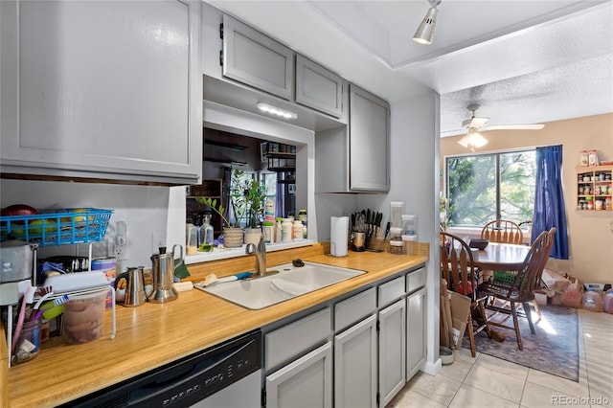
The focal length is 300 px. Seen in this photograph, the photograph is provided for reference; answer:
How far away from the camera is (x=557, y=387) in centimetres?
216

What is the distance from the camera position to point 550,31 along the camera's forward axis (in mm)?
1489

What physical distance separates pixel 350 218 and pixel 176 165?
1734 millimetres

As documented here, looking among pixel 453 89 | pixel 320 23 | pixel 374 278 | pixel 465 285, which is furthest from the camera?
pixel 465 285

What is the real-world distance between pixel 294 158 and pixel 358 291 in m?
1.26

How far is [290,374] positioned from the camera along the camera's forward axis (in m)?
1.22

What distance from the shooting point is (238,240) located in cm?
185

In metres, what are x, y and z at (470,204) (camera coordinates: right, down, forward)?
(2.71, 0.01, 5.02)

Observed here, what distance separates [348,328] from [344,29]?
152cm

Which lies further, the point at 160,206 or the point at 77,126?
the point at 160,206

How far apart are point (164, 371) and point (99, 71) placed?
0.95 meters

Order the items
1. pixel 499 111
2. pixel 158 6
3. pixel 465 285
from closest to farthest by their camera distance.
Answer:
pixel 158 6 < pixel 465 285 < pixel 499 111

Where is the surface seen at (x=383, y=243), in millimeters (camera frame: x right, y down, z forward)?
(641, 330, 2527)

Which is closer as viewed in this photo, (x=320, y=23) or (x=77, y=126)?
(x=77, y=126)

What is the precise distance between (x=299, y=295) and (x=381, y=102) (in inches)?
68.3

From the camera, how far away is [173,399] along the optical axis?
33.6 inches

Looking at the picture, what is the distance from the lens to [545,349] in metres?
2.70

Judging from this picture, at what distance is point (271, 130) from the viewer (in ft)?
6.60

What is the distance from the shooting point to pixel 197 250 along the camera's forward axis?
1.65 metres

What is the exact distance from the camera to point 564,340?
2871 mm

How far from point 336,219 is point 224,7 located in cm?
147

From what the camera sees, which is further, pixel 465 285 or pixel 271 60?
pixel 465 285

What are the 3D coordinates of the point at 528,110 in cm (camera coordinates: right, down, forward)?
(265, -111, 363)
